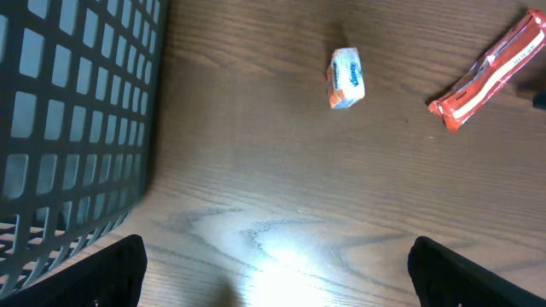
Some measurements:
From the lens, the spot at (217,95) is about 14.6 inches away.
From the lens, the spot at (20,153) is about 6.2 inches away.
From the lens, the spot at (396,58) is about 14.3 inches away.
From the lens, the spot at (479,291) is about 2.5 inches away.
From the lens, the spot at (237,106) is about 14.6 inches away.
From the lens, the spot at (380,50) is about 14.3 inches away.
